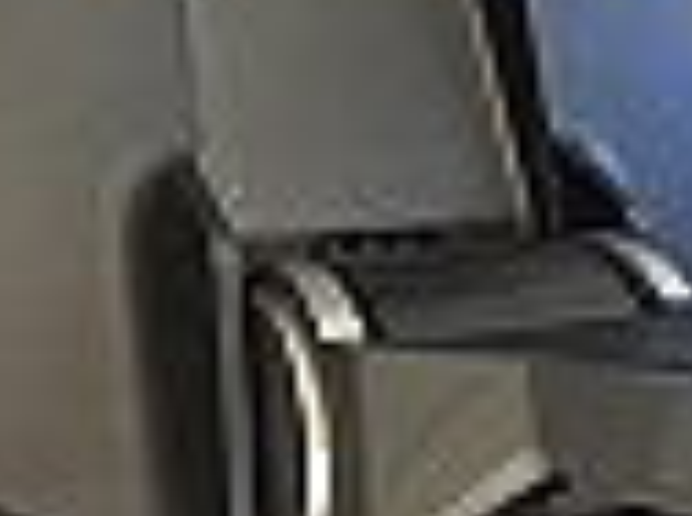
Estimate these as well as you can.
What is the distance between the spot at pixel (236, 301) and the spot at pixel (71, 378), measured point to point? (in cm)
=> Somewhere around 7.7 cm.
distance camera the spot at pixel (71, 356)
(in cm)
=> 40.7 cm, roughly.
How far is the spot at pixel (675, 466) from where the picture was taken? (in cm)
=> Its depth is about 24.9 cm.
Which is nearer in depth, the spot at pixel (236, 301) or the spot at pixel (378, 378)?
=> The spot at pixel (378, 378) sits closer.
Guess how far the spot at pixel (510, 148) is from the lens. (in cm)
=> I'd estimate 53.4 cm.
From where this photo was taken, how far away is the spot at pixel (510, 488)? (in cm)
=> Close to 31.1 cm.
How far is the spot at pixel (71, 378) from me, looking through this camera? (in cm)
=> Its depth is about 40.6 cm.
